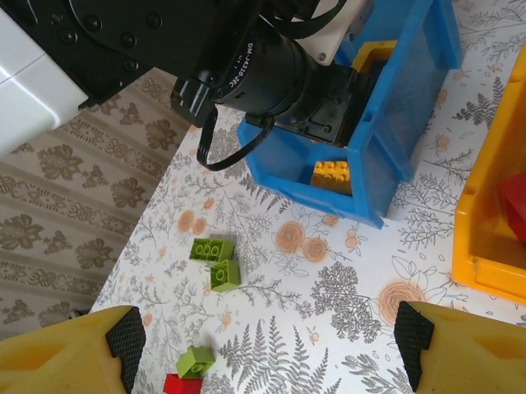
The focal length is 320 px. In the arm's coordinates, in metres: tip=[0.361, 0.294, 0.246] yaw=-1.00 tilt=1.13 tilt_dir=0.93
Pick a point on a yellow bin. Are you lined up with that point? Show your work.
Yellow bin: pixel (485, 222)
Spot straight below the gripper: (444, 365)
Offset right in the image ≈ 0.063 m
Offset up in the image ≈ 0.087 m
Image right, in the arm's axes = (cos(yaw), sin(yaw)) = (cos(-1.00), sin(-1.00)) = (0.540, -0.841)
Image up, in the arm's axes = (-sin(yaw), cos(yaw)) = (0.841, 0.540)
Move = offset right × image right + offset up × image up = 0.063 × (0.540, -0.841) + 0.087 × (0.841, 0.540) = (0.107, -0.006) m
New position = tip + move = (0.361, 0.294) + (0.107, -0.006) = (0.468, 0.288) m
Length of the move = √(0.107² + (-0.006)²) = 0.107 m
Lined up (within 0.02 m)? 0.107 ≥ 0.02, so no
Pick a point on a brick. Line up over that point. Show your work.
Brick: pixel (333, 174)
Spot straight below the gripper: (444, 365)
Offset right in the image ≈ -0.053 m
Offset up in the image ≈ 0.191 m
Image right, in the arm's axes = (cos(yaw), sin(yaw)) = (cos(-1.00), sin(-1.00)) = (0.540, -0.841)
Image up, in the arm's axes = (-sin(yaw), cos(yaw)) = (0.841, 0.540)
Move = offset right × image right + offset up × image up = -0.053 × (0.540, -0.841) + 0.191 × (0.841, 0.540) = (0.132, 0.148) m
New position = tip + move = (0.361, 0.294) + (0.132, 0.148) = (0.493, 0.442) m
Length of the move = √(0.132² + 0.148²) = 0.198 m
Lined up before moving (within 0.02 m)? 0.198 ≥ 0.02, so no
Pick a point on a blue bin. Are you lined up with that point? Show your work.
Blue bin: pixel (411, 122)
Spot straight below the gripper: (444, 365)
Offset right in the image ≈ 0.039 m (measured parallel to the ground, though from here the point appears left of the landing spot)
Offset up in the image ≈ 0.202 m
Image right, in the arm's axes = (cos(yaw), sin(yaw)) = (cos(-1.00), sin(-1.00)) = (0.540, -0.841)
Image up, in the arm's axes = (-sin(yaw), cos(yaw)) = (0.841, 0.540)
Move = offset right × image right + offset up × image up = 0.039 × (0.540, -0.841) + 0.202 × (0.841, 0.540) = (0.191, 0.076) m
New position = tip + move = (0.361, 0.294) + (0.191, 0.076) = (0.552, 0.370) m
Length of the move = √(0.191² + 0.076²) = 0.206 m
Lined up (within 0.02 m)? 0.206 ≥ 0.02, so no
